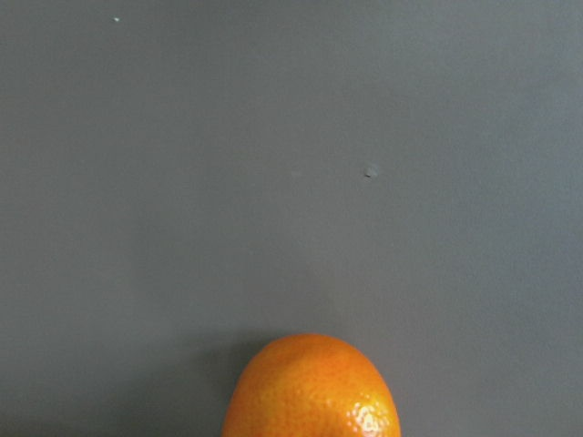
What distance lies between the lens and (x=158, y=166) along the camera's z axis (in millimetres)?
199

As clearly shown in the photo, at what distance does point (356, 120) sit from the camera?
193 mm

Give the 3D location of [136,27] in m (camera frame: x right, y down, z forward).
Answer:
(-0.074, -0.089, 0.198)

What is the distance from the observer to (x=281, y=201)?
196 millimetres

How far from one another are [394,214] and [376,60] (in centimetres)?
7.1

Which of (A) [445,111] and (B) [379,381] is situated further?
(A) [445,111]

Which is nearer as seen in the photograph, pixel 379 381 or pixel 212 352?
pixel 379 381

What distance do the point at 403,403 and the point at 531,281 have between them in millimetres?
80

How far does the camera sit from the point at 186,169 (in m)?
0.198

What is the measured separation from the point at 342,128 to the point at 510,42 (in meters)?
0.084

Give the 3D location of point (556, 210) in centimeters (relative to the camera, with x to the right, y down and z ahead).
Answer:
(11.8, -0.3, 18.9)

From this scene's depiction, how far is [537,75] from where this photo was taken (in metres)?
0.188

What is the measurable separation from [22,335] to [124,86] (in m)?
0.130

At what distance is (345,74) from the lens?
0.193 meters

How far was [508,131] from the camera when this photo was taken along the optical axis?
0.189m

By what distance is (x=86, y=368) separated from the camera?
20.2 cm

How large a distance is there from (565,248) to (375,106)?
4.18 inches

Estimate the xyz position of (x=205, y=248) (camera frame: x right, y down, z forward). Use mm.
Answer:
(-41, 15, 198)

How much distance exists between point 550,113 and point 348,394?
15.1 cm

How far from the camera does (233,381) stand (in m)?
0.197
